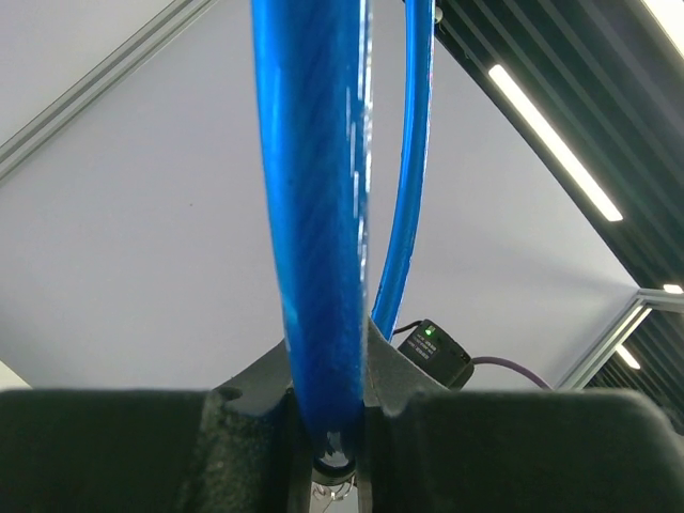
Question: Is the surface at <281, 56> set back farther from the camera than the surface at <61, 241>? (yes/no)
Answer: No

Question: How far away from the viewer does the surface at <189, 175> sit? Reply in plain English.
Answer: The camera is separated from the surface at <189, 175> by 74.6 cm.

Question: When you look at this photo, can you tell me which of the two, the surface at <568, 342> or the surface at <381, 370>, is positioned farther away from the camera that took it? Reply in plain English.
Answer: For the surface at <568, 342> versus the surface at <381, 370>, the deeper object is the surface at <568, 342>.

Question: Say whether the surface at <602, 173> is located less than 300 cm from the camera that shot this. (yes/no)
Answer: Yes

